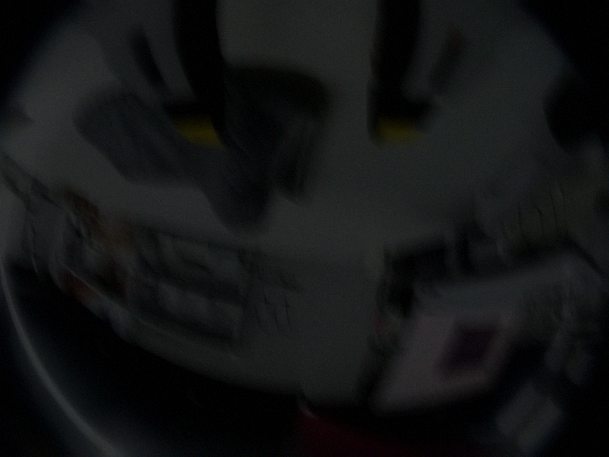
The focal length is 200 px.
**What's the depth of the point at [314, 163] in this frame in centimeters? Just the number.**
27

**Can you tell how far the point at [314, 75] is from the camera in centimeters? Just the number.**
12

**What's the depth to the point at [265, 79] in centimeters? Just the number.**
13

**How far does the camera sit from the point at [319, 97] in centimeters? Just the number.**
15

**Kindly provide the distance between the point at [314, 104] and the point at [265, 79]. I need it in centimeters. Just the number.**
5

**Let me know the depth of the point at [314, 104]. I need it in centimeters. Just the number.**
15

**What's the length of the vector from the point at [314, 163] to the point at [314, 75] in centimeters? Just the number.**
15

